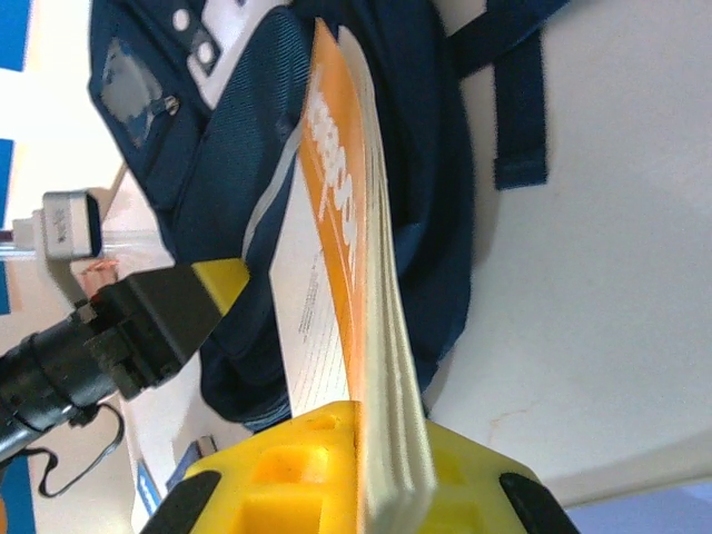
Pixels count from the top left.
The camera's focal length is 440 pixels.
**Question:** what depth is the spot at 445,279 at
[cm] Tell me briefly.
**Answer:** Roughly 21.8 centimetres from the viewpoint.

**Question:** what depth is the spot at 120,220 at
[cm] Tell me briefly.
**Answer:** Roughly 68.4 centimetres from the viewpoint.

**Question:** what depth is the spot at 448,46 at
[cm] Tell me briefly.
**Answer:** Roughly 22.2 centimetres from the viewpoint.

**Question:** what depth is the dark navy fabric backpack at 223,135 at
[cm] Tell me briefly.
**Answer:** Roughly 30.1 centimetres from the viewpoint.

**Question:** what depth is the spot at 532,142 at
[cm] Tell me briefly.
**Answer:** Roughly 20.0 centimetres from the viewpoint.

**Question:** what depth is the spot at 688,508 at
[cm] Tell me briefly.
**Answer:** Roughly 16.2 centimetres from the viewpoint.

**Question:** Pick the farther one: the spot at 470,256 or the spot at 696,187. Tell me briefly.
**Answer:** Farther: the spot at 470,256

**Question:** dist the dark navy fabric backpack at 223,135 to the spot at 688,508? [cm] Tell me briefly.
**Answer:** The distance is about 31.4 centimetres.

